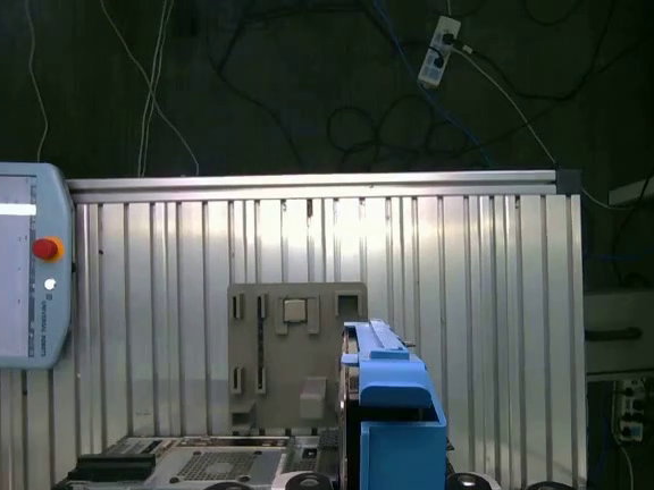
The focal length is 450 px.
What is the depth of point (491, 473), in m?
0.684
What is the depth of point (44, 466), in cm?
67.6
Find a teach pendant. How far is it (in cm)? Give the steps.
Pixel: (24, 278)
Edges: (31, 163), (31, 368)
Apparent size = 368 − 163 = 205 px
Physical size ≈ 29.4 cm
Depth = focal length × physical size ÷ apparent size = 450 × 29.4 ÷ 205 = 64.5 cm
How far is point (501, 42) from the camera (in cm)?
152.4
